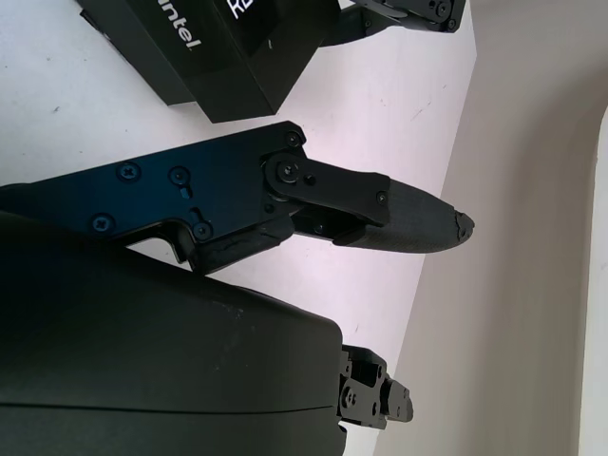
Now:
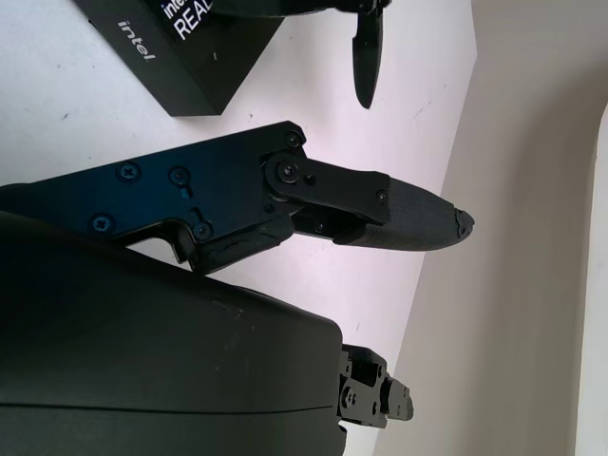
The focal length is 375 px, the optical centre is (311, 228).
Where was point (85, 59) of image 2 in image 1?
[76, 52]
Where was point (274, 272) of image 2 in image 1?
[273, 272]
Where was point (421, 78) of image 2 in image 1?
[420, 78]
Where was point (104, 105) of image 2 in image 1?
[97, 100]
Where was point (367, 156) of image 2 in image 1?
[366, 155]
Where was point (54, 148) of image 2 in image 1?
[45, 142]
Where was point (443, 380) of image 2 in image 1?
[444, 382]
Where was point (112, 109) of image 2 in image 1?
[105, 104]
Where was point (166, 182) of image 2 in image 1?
on the gripper
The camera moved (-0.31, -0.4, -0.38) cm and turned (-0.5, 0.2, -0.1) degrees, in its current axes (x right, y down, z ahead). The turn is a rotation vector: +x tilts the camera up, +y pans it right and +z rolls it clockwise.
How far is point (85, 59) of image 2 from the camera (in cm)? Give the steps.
In image 1: (76, 52)
Lens distortion: small
With the camera's turn undone = (76, 52) rotated by (0.5, -0.2, 0.1) degrees = (74, 47)
Disparity in y = 47 − 59 = -12 px
Pixels from centre = 47 − 228 = -181 px
Depth = (focal length × move down − pixels from centre × move ahead) / disparity = (375 × (-0.4) − (-181) × (-0.38)) / (-12) = (-150 − 68.78) / (-12) = -218.78 / (-12) = 18.2 cm
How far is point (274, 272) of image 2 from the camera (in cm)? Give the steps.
In image 1: (273, 272)
Lens distortion: small
With the camera's turn undone = (273, 272) rotated by (0.5, -0.2, 0.1) degrees = (272, 269)
Disparity in y = 269 − 272 = -3 px, too small to triangulate
Estimated depth ≈ 32.4 cm
